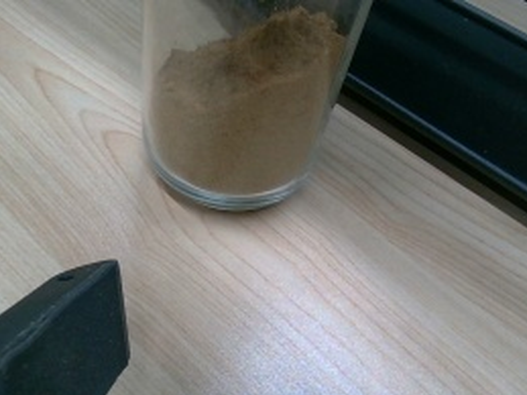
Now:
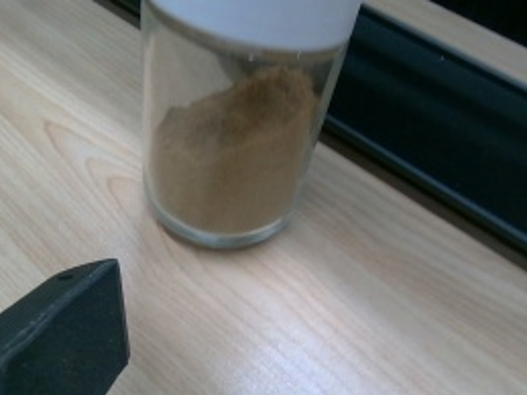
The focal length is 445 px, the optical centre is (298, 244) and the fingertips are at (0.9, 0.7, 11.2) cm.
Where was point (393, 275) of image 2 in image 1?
[416, 247]
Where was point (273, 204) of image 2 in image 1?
[288, 161]
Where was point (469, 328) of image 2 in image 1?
[498, 306]
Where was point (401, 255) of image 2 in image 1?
[425, 225]
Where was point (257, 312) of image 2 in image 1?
[268, 282]
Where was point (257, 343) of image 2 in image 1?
[268, 316]
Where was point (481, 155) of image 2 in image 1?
[509, 123]
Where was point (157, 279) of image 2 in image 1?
[157, 243]
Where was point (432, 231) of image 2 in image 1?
[457, 200]
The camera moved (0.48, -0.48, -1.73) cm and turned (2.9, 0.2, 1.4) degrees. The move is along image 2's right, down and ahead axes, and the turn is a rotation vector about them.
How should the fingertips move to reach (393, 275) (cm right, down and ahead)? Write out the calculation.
Match in image 1: (416, 247)
Lens distortion: small
With the camera's turn undone = (416, 247) rotated by (-2.9, -0.2, -1.4) degrees = (415, 267)
Shift in x = 415 - 393 = 22 px
Pixels from centre = 415 - 298 = 117 px
Depth = (focal length · move right - pixels from centre · move ahead) / shift = (445 · 0.48 - 117 · (-1.73)) / 22 = (213.6 - (-202.41)) / 22 = 416.01 / 22 = 18.9 cm
Right of the camera = (x - centre x) · depth / focal length = (393 - 298) · 18.9 / 445 = 4.0 cm
Down from the camera = (y - centre y) · depth / focal length = (275 - 244) · 18.9 / 445 = 1.3 cm
Offset = (right, down, depth) - fingertips = (4.0, 1.3, 18.9) - (0.9, 0.7, 11.2) = (3.1, 0.6, 7.7) cm
Is that point where the fingertips would close? no
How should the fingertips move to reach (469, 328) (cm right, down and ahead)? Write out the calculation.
Match in image 1: (498, 306)
Lens distortion: small
With the camera's turn undone = (498, 306) rotated by (-2.9, -0.2, -1.4) degrees = (499, 324)
Shift in x = 499 - 469 = 30 px
Pixels from centre = 499 - 298 = 201 px
Depth = (focal length · move right - pixels from centre · move ahead) / shift = (445 · 0.48 - 201 · (-1.73)) / 30 = (213.6 - (-347.73)) / 30 = 561.33 / 30 = 18.7 cm
Right of the camera = (x - centre x) · depth / focal length = (469 - 298) · 18.7 / 445 = 7.2 cm
Down from the camera = (y - centre y) · depth / focal length = (328 - 244) · 18.7 / 445 = 3.5 cm
Offset = (right, down, depth) - fingertips = (7.2, 3.5, 18.7) - (0.9, 0.7, 11.2) = (6.3, 2.8, 7.5) cm
Is that point where the fingertips would close? no
